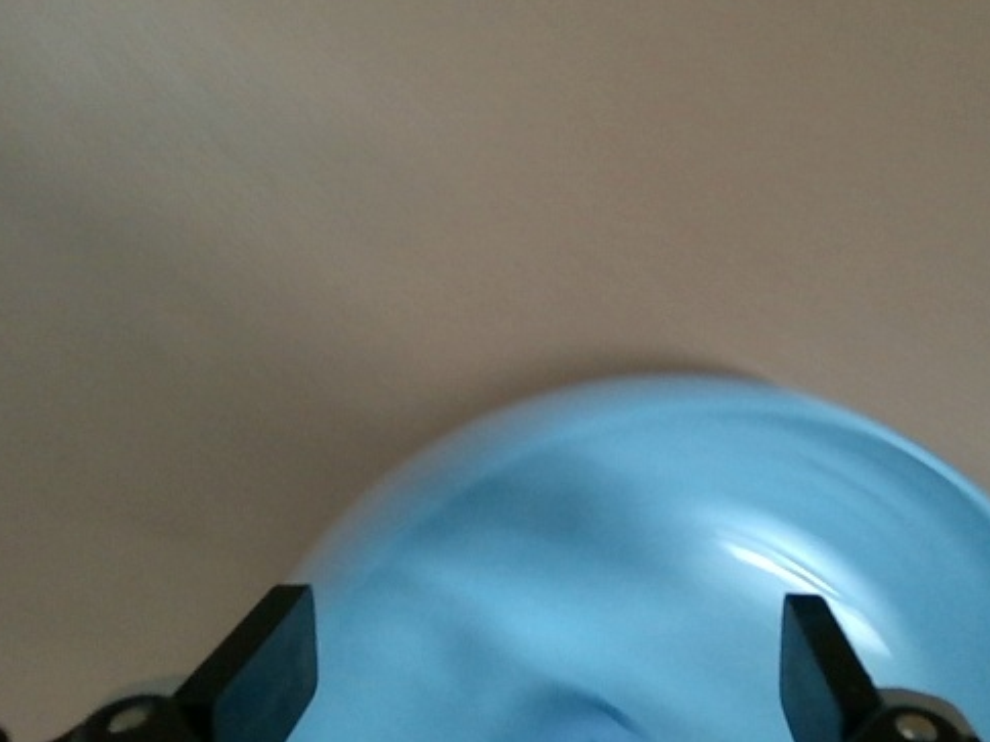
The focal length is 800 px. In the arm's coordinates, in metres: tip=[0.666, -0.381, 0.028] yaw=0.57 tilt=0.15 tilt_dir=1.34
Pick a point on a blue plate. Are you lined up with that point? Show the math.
Blue plate: pixel (549, 597)
Spot straight below the gripper: (545, 592)
Offset right in the picture ≈ 0.002 m
Offset up in the picture ≈ -0.001 m
Picture right, in the arm's axes = (cos(yaw), sin(yaw)) = (cos(0.57), sin(0.57)) = (0.842, 0.540)
Picture up, in the arm's axes = (-sin(yaw), cos(yaw)) = (-0.540, 0.842)
Move = offset right × picture right + offset up × picture up = 0.002 × (0.842, 0.540) + (-0.001) × (-0.540, 0.842) = (0.002, 0.000) m
Goal = tip + move = (0.666, -0.381) + (0.002, 0.000) = (0.668, -0.381) m
Distance to move = √(0.002² + 0.000²) = 0.002 m
Lined up (within 0.02 m)? 0.002 < 0.02, so yes
